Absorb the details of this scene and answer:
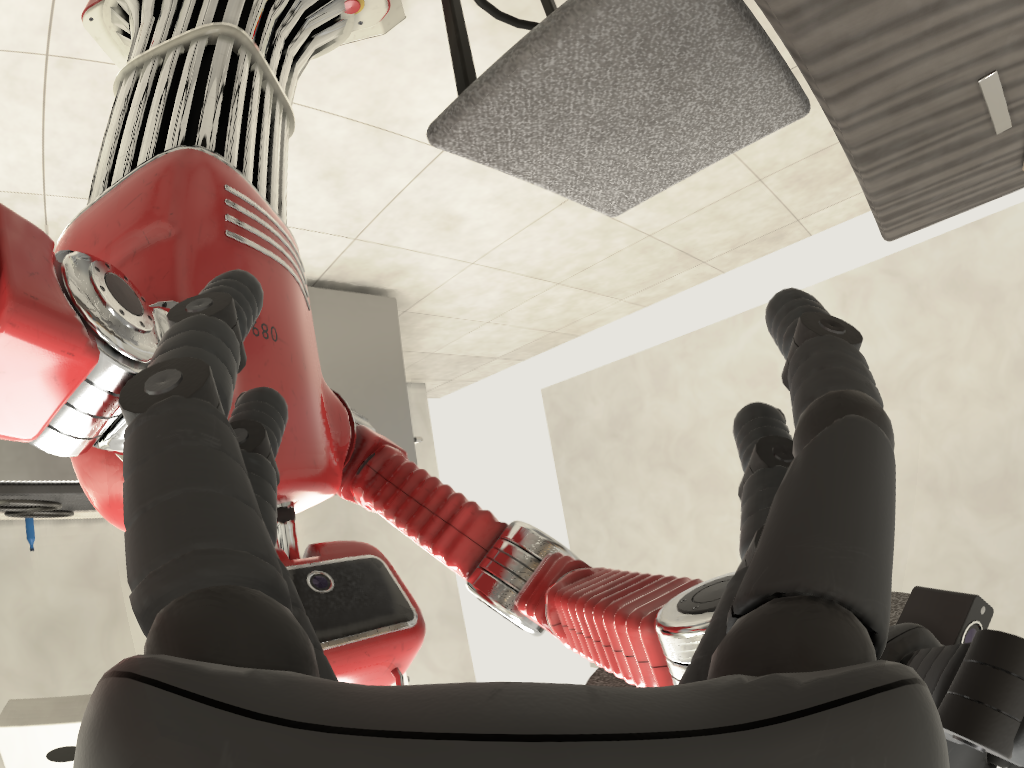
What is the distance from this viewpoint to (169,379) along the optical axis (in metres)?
0.073

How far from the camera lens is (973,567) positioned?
242.0 cm

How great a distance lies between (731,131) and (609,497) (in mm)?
4428

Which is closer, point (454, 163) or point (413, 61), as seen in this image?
point (413, 61)

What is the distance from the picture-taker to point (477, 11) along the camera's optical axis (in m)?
1.001

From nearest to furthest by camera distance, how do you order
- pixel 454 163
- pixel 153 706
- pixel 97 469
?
pixel 153 706
pixel 97 469
pixel 454 163

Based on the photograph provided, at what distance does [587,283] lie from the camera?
2.818m

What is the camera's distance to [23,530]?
1979 millimetres

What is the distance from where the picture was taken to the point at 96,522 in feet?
7.641

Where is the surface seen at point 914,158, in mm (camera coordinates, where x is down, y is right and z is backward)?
(-302, 539, -504)

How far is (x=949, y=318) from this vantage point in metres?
2.663

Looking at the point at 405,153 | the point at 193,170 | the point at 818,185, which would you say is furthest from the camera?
the point at 818,185

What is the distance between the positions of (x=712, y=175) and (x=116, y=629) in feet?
12.791

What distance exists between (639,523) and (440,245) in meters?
3.363

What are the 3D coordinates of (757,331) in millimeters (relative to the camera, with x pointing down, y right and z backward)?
(-413, 1932, -3775)

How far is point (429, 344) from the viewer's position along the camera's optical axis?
3.379 meters

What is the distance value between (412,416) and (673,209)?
9.004 feet

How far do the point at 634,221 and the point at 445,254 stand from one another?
2.775ft

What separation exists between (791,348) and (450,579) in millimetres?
4191

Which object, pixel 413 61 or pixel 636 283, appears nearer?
pixel 413 61

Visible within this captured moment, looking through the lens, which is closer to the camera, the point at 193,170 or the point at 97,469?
the point at 97,469

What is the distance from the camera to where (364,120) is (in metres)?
1.302

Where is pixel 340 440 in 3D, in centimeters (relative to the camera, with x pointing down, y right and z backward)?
(6.8, -20.5, -59.8)
